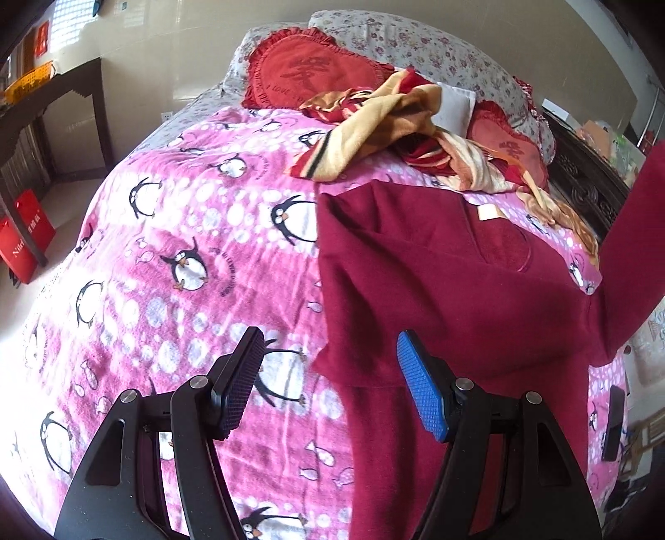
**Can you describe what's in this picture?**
Two black gripper jaws reach over a bed with a pink penguin-patterned blanket, a dark red long-sleeved garment, a patterned scarf and red ruffled pillows.

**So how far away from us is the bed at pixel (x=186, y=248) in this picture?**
Approximately 0.213 m.

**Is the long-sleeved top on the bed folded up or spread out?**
Spread out

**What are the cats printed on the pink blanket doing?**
The animals printed on the pink blanket are penguins, not cats.

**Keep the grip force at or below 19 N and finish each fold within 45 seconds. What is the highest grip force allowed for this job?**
The highest grip force allowed is 19 N.

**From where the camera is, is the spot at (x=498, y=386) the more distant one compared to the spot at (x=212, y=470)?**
yes

